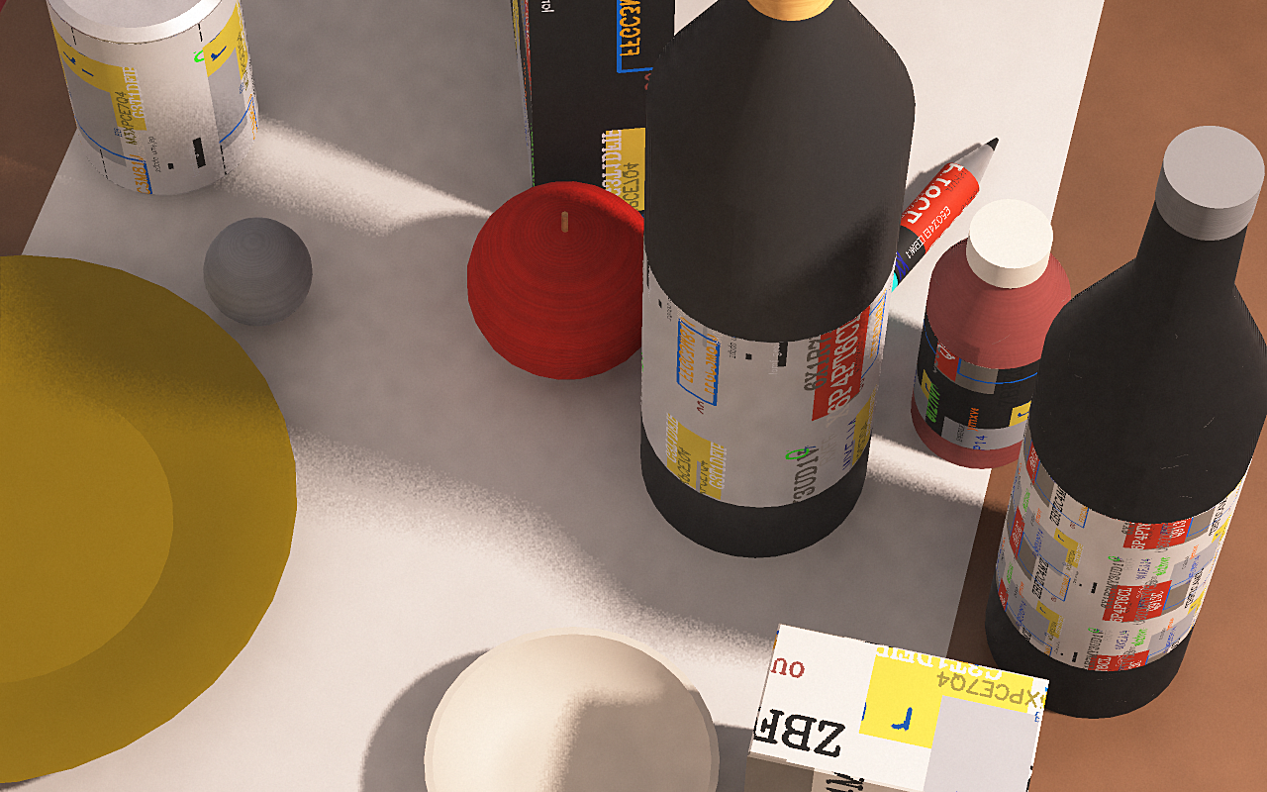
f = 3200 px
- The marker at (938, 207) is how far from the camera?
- Maybe 1.285 m.
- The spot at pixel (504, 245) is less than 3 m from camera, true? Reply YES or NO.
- YES
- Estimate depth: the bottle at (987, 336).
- Approximately 1.166 m.
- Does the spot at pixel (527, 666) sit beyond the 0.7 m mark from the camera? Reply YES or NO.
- YES
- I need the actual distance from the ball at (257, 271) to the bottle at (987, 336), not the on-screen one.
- Approximately 0.286 m.
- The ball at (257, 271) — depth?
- Somewhere near 1.241 m.
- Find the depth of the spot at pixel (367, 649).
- It's roughly 1.201 m from the lens.
